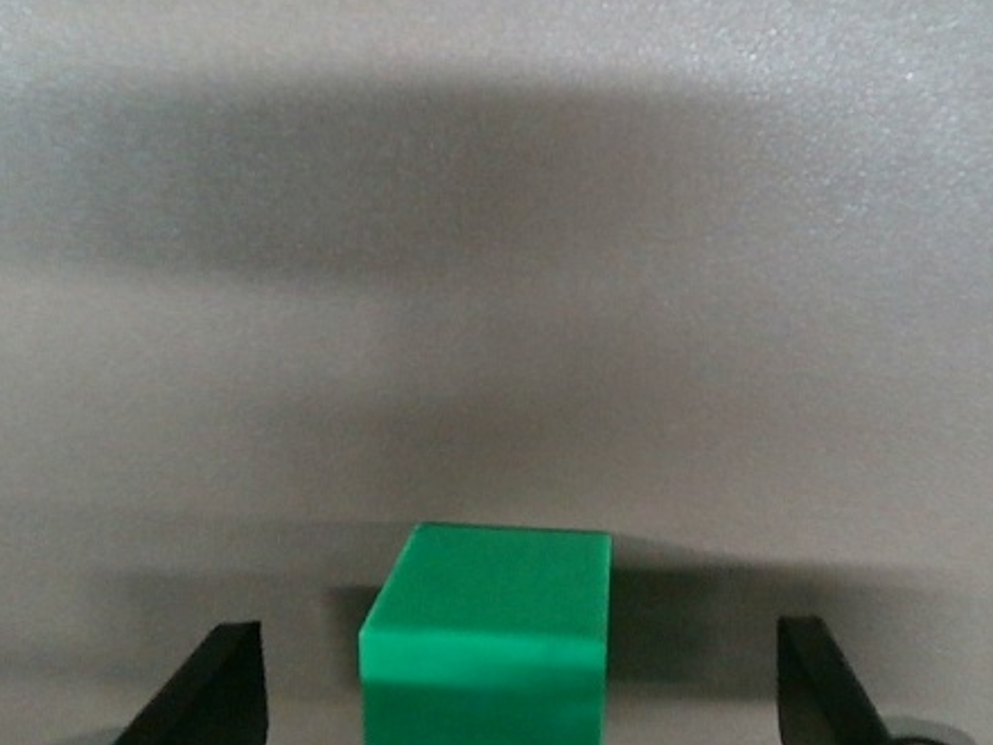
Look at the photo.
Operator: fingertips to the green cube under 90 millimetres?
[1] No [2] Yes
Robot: 2
